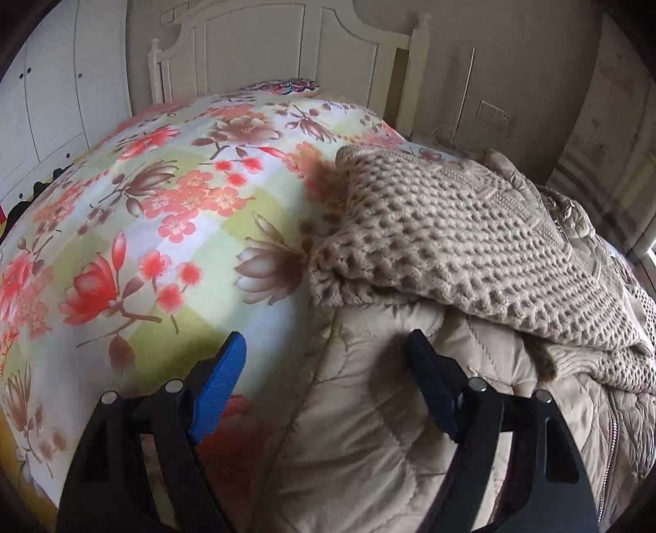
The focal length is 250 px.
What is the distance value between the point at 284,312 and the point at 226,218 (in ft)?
0.261

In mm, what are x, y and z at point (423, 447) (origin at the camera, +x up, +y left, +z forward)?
(-71, -38, 77)

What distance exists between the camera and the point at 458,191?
0.182 metres

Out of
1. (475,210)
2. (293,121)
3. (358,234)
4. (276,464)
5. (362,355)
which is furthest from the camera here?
(293,121)

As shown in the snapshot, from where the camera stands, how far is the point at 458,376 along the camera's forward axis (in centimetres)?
7.6

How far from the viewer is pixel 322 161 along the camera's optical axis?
10.40 inches

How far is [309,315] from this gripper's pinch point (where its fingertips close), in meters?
0.025

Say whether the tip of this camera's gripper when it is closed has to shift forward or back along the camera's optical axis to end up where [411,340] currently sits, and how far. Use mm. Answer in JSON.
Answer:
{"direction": "back", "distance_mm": 26}

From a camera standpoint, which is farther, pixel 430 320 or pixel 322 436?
pixel 430 320

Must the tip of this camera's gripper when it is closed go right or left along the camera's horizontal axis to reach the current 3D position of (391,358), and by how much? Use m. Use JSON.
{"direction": "right", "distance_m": 0.029}

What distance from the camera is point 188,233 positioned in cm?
14.8

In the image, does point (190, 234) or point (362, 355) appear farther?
point (190, 234)

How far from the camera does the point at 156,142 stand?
0.682ft

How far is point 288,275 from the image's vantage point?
17.0cm

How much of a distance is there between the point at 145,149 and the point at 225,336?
0.735 feet

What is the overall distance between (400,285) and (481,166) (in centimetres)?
28.0

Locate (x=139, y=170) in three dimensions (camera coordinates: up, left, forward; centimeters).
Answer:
(9.2, 17.4, 17.3)

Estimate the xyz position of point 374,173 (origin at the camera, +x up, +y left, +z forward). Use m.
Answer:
(0.074, -0.036, 0.182)

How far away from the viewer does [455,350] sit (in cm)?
11.1

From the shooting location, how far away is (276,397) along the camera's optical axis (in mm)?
116

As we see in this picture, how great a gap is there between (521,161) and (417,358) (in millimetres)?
1243

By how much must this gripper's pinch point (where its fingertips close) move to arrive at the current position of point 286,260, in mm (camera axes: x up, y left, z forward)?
(41, 28, 46)

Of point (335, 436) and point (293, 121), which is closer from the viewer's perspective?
point (335, 436)

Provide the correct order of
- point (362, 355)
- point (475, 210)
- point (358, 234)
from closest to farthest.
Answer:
point (362, 355), point (358, 234), point (475, 210)

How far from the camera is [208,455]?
89 millimetres

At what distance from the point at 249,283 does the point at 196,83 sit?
4.920 ft

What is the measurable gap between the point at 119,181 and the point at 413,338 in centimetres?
25.9
